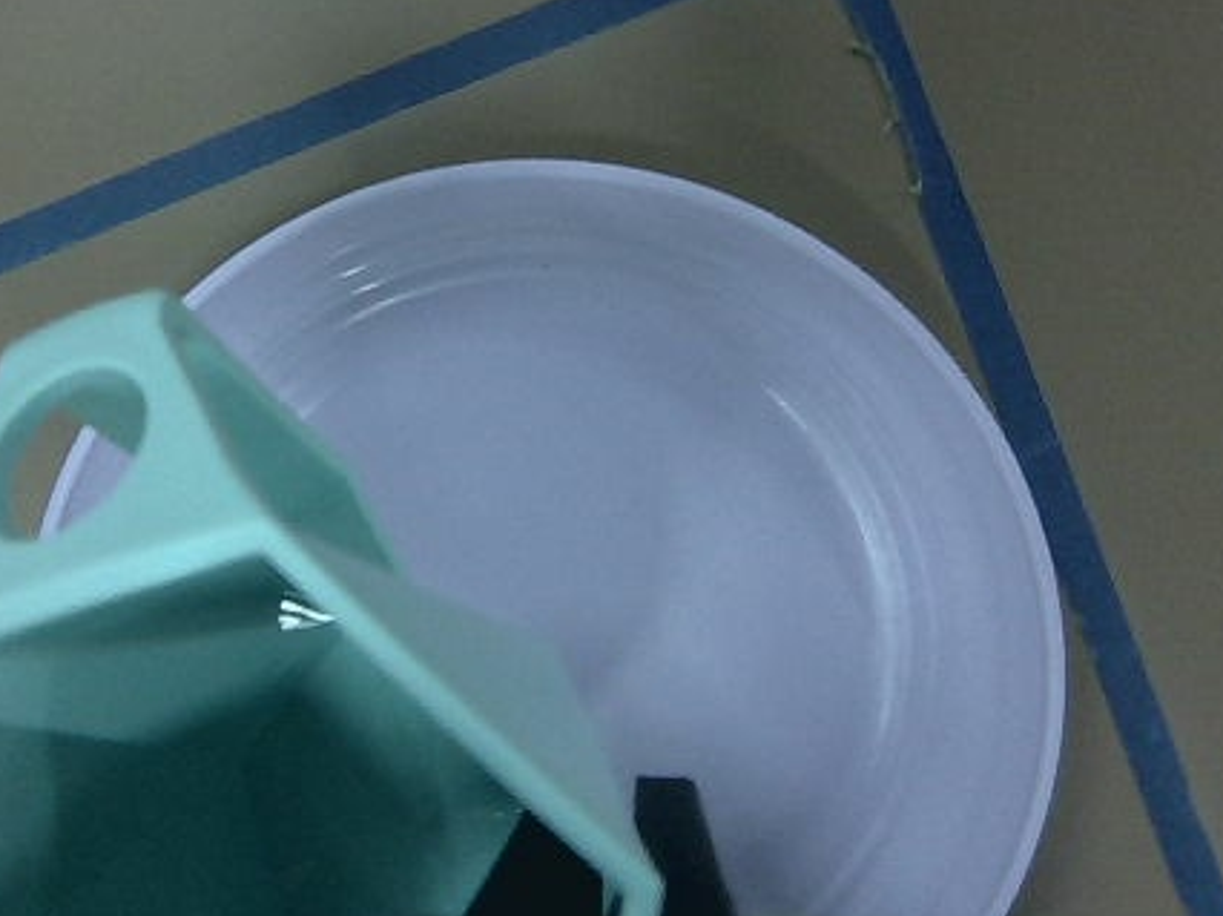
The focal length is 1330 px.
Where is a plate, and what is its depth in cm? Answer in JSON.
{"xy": [630, 414], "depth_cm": 27.4}
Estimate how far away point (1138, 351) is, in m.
0.27
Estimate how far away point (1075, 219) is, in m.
0.27
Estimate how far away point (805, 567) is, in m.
0.27
